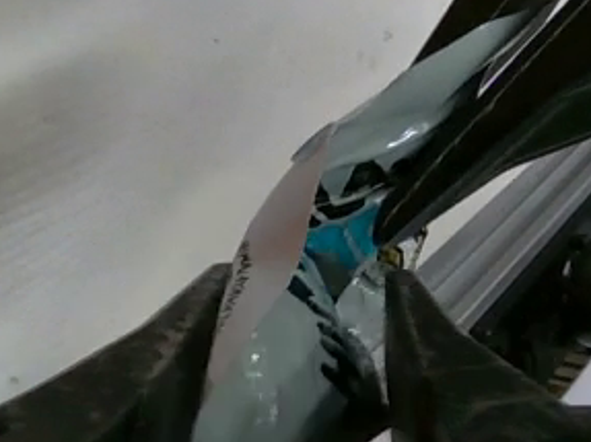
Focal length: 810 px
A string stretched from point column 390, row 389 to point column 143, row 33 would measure 192 mm.
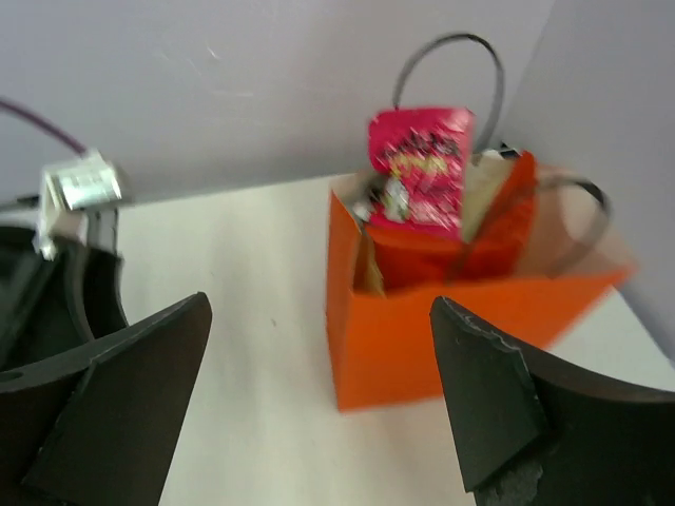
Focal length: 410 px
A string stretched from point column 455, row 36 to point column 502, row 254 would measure 434 mm.
